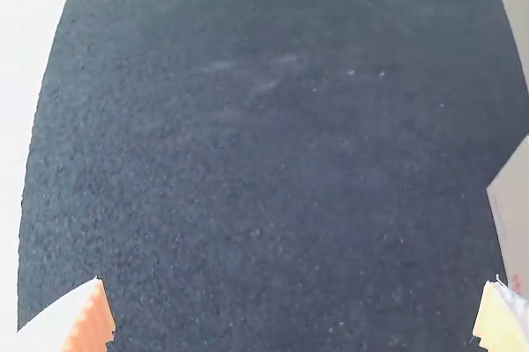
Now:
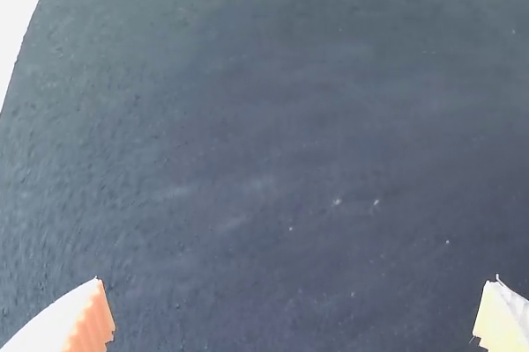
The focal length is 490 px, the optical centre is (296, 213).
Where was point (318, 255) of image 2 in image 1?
[337, 109]
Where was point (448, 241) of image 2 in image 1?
[442, 104]
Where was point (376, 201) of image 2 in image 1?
[382, 74]
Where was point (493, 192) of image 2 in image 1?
[478, 74]
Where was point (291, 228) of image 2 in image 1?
[315, 89]
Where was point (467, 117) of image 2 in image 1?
[455, 22]
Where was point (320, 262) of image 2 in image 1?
[338, 114]
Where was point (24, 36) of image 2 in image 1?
out of view
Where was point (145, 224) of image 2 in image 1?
[194, 89]
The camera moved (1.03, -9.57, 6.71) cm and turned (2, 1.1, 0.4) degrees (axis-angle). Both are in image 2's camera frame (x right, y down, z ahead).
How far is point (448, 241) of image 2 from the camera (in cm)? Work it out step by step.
Match in image 1: (442, 104)
Lens distortion: too large to triangulate
Estimated depth ≈ 31.5 cm
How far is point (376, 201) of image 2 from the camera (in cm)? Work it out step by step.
Match in image 1: (382, 74)
Lens distortion: too large to triangulate
Estimated depth ≈ 32.6 cm
